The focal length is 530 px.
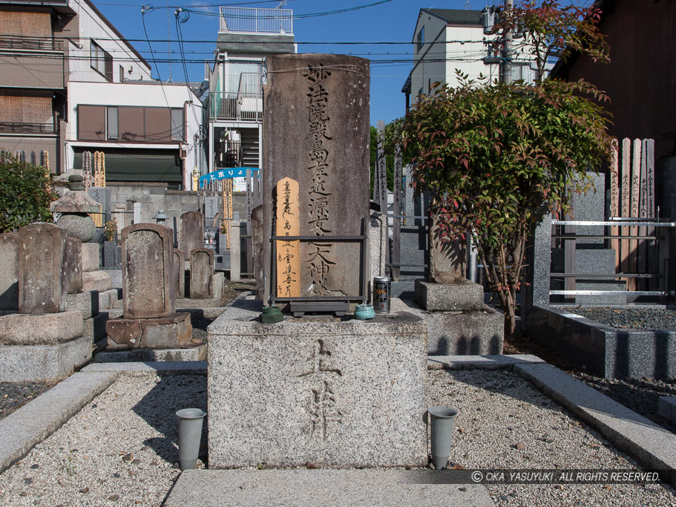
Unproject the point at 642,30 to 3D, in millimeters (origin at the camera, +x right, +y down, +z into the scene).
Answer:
(7348, -5401, 13075)

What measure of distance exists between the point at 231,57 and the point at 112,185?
340 inches

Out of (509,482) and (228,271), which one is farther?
(228,271)

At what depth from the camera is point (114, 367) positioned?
17.1 feet

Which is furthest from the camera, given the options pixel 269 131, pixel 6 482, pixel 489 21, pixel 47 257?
pixel 489 21

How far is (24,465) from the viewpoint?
327cm

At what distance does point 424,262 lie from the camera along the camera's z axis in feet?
30.6

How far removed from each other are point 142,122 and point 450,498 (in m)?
25.7

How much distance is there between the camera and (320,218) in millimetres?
3846

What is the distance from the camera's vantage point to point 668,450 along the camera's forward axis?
329 cm

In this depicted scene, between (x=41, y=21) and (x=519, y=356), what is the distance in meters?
27.2

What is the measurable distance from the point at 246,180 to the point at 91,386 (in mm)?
13175

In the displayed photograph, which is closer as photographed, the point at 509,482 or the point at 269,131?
the point at 509,482

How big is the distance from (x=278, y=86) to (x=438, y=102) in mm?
3064

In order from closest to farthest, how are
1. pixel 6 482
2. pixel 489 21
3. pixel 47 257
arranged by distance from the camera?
pixel 6 482 < pixel 47 257 < pixel 489 21

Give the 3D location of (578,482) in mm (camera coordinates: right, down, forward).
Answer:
(1405, 1341, 3152)

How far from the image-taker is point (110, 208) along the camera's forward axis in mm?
18088

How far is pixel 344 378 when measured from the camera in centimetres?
324

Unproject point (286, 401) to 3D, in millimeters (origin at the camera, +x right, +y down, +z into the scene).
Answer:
(-318, 907, 3236)

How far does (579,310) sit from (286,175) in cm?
475

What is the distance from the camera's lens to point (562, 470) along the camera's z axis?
3.26m

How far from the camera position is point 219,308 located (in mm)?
9142

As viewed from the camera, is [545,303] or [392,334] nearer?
[392,334]
